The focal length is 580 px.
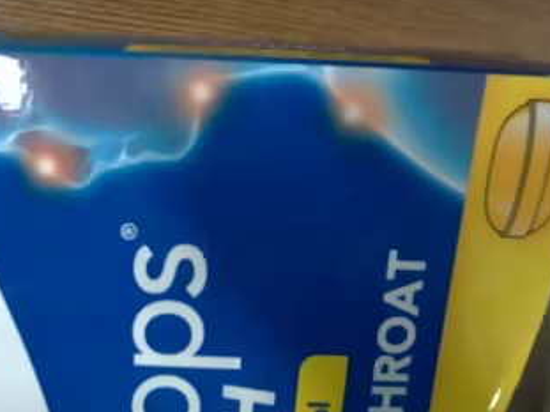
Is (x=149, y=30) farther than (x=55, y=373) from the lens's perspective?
Yes

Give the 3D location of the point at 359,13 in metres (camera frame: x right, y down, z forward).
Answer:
(0.028, -0.065, 0.202)

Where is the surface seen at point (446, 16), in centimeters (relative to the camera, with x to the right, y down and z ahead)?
(5.8, -6.5, 21.0)

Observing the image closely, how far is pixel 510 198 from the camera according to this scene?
0.064 metres

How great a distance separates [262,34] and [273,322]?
14.8 centimetres

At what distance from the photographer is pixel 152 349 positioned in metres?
0.062

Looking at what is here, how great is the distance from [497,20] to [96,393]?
20.1 cm

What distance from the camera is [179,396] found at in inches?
2.49

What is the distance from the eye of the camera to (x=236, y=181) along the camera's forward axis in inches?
2.33

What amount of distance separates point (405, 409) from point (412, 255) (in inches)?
0.74

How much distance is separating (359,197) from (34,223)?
3.4 centimetres

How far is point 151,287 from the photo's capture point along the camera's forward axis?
60 mm

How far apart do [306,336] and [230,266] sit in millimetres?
12

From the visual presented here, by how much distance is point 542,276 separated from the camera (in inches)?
2.64

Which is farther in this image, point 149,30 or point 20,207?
point 149,30

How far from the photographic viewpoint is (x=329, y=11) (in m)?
0.199

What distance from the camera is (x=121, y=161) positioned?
0.057 meters

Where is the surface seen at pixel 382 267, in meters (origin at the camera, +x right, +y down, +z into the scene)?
(0.011, 0.007, 0.063)

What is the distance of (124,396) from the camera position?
0.062 m

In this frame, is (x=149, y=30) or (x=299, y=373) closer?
(x=299, y=373)
